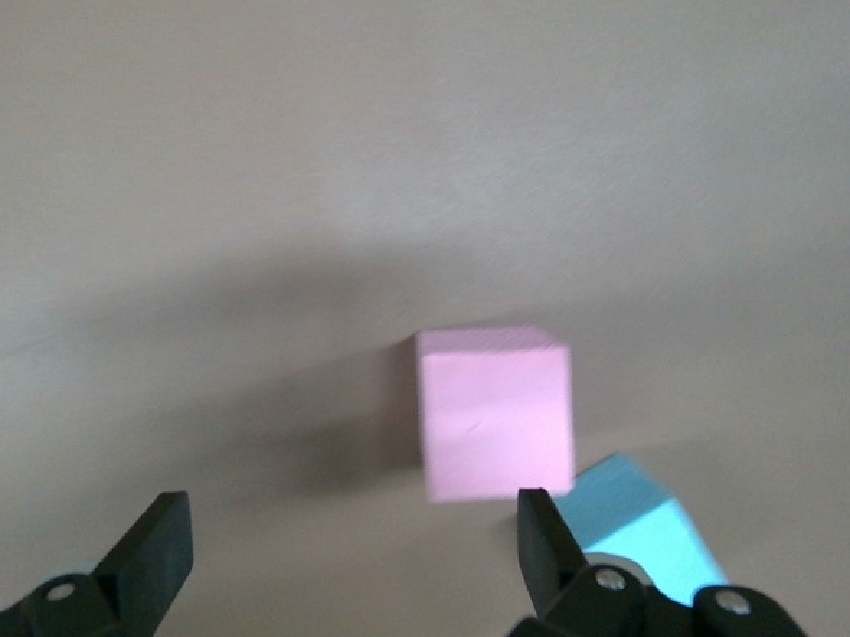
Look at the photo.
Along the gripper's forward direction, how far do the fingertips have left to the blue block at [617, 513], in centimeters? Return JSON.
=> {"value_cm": 7.8}
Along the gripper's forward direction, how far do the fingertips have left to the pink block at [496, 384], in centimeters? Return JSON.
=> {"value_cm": 6.7}
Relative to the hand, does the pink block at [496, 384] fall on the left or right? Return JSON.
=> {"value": "right"}
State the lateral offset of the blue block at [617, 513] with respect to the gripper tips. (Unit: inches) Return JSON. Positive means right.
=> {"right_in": 4.4}
